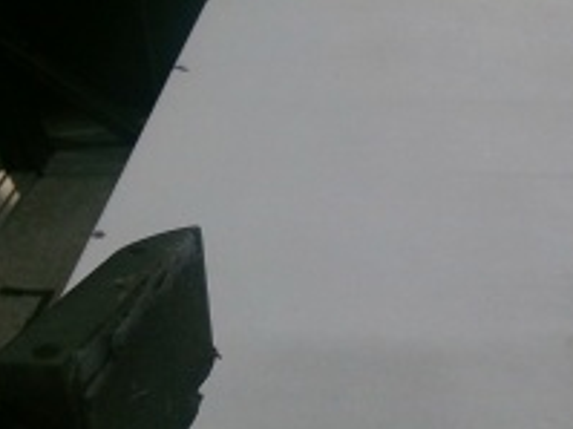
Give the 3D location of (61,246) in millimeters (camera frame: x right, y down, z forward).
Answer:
(-425, 64, 1299)

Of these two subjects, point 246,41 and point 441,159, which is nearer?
point 441,159

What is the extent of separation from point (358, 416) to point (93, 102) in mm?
1361

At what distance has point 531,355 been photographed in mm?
168

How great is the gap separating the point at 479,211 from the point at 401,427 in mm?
94

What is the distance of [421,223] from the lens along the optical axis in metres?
0.217

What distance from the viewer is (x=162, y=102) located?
0.977 ft

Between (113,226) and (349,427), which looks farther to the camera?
(113,226)

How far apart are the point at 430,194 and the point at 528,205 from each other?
0.036 meters

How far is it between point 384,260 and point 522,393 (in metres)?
0.064

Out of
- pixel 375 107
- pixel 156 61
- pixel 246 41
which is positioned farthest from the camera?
pixel 156 61

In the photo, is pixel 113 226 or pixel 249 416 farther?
pixel 113 226

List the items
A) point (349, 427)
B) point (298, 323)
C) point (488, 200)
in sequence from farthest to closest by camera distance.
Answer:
point (488, 200) > point (298, 323) > point (349, 427)

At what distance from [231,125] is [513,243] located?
0.436 feet

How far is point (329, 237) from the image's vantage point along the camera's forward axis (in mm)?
217

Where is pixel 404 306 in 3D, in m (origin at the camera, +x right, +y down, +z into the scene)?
(0.036, 0.028, 0.188)

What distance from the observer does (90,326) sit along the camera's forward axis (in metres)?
0.072

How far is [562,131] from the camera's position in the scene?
0.837 ft

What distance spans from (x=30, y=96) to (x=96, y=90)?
0.132 m

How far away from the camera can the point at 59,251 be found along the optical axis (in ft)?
4.215

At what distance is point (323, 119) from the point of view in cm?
27.6

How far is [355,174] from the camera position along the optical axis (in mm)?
243

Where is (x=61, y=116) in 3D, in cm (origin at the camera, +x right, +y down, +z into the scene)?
(-49.0, -21.6, 151.9)
